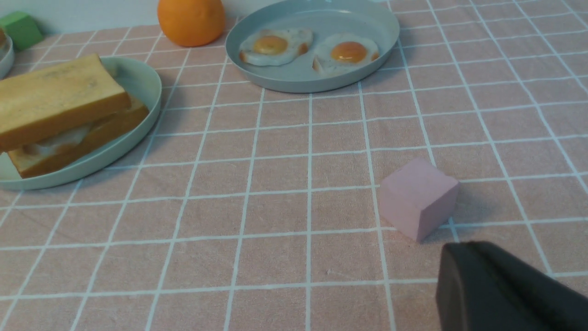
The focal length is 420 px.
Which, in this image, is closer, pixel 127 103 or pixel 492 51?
pixel 127 103

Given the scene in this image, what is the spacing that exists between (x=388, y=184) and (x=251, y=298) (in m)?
0.110

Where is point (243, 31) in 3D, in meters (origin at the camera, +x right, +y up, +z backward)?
(-0.068, 0.162, -0.478)

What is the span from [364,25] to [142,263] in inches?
13.41

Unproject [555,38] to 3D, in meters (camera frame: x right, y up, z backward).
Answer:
(0.252, 0.134, -0.418)

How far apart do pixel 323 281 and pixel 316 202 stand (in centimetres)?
6.4

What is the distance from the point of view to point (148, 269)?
0.279 metres

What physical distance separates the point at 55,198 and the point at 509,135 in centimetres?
36.5

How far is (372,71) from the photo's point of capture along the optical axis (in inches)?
15.90

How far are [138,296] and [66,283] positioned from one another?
55 millimetres

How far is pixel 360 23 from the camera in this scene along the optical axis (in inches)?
18.58

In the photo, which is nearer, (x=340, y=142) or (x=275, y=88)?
(x=340, y=142)

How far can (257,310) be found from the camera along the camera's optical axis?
9.84 inches

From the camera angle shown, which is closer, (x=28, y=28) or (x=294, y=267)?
(x=294, y=267)

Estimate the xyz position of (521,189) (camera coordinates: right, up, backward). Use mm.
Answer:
(152, -12, -291)

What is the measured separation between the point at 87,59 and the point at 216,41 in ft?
0.472

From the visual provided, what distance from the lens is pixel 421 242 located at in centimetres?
27.0

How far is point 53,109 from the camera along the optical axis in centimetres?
34.2

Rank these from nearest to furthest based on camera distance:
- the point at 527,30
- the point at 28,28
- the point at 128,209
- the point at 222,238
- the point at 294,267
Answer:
the point at 294,267 < the point at 222,238 < the point at 128,209 < the point at 527,30 < the point at 28,28

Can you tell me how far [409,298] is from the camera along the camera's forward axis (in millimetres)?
245

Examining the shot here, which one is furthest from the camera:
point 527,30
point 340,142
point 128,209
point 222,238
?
point 527,30

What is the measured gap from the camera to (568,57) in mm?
393

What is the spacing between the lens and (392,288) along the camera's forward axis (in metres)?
0.250
